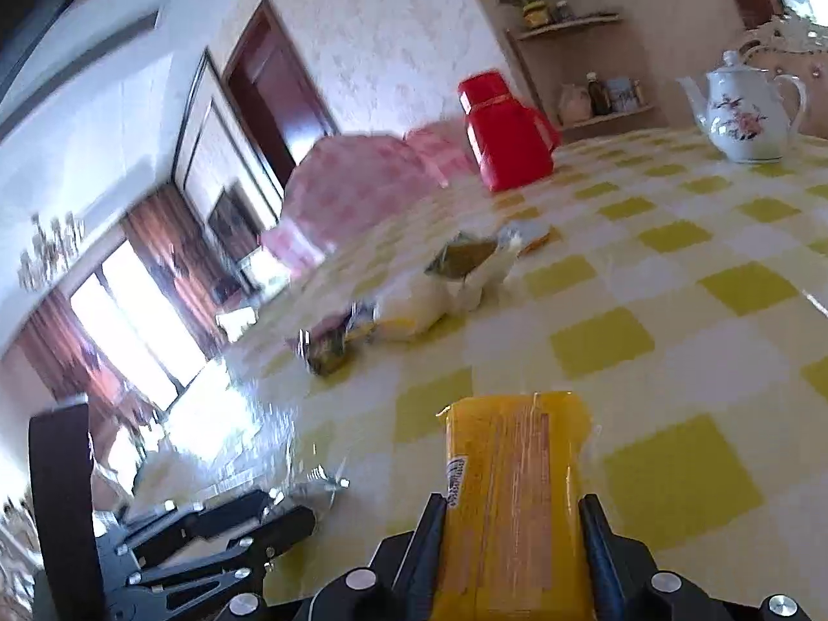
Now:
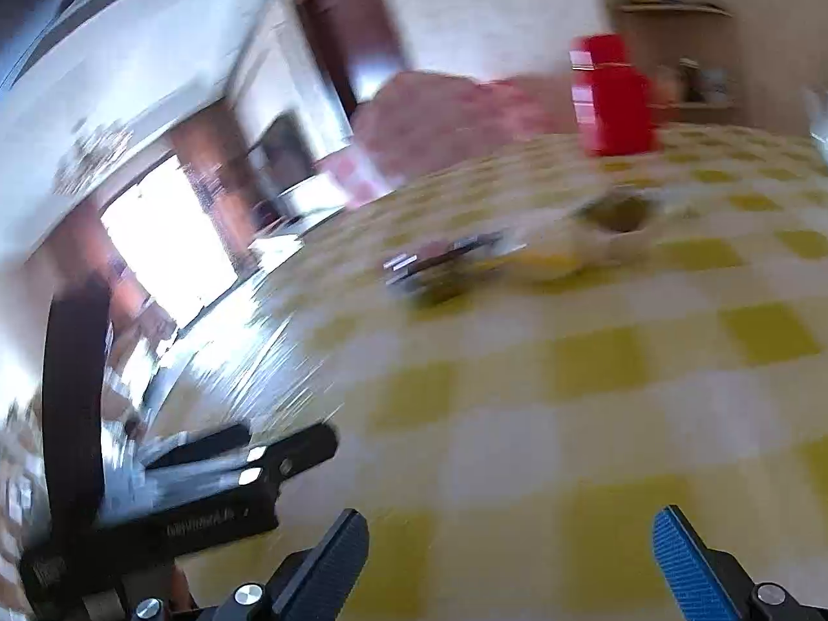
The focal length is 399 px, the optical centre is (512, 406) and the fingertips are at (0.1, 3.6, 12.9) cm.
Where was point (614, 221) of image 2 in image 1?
[451, 272]
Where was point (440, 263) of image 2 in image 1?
[325, 340]
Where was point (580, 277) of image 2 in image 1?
[440, 327]
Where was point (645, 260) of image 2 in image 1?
[498, 296]
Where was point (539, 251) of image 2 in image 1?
[392, 315]
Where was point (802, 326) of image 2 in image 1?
[638, 327]
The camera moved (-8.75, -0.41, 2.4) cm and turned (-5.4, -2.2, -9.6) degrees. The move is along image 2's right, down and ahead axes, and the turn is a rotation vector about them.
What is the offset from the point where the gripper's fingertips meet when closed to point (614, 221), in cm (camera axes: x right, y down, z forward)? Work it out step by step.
Match in image 1: (451, 272)
Lens distortion: too large to triangulate
Depth ≈ 26.3 cm
Right of the camera ≈ 7.5 cm
Down from the camera ≈ -13.5 cm
From the fingertips = (right, down, depth) − fingertips = (7.5, -13.5, 26.3) − (0.1, 3.6, 12.9) = (7.4, -17.1, 13.4) cm
Between the fingers? no
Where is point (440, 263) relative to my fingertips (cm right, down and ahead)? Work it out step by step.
Match in image 1: (325, 340)
Lens distortion: too large to triangulate
Depth ≈ 33.2 cm
Right of the camera ≈ -6.3 cm
Down from the camera ≈ -12.6 cm
From the fingertips = (right, down, depth) − fingertips = (-6.3, -12.6, 33.2) − (0.1, 3.6, 12.9) = (-6.4, -16.2, 20.3) cm
Between the fingers? no
